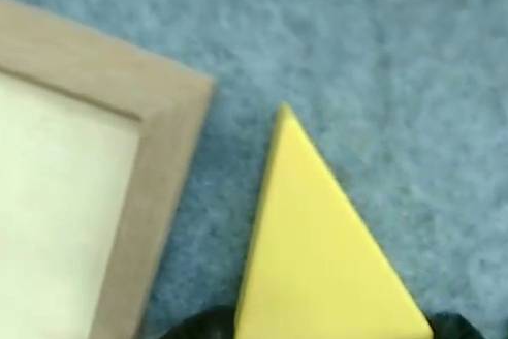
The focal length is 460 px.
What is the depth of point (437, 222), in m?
0.10
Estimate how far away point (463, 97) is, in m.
0.09
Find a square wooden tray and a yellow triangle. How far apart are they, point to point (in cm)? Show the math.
Square wooden tray: pixel (67, 128), depth ≈ 9.2 cm
Yellow triangle: pixel (328, 319), depth ≈ 10.3 cm
Offset across the image ≈ 6.6 cm
Depth offset = 10.3 − 9.2 = 1.1 cm
Total distance = √(offset across the image² + depth offset²) = √(6.6² + 1.1²) = 6.7 cm
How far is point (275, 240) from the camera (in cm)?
9.6
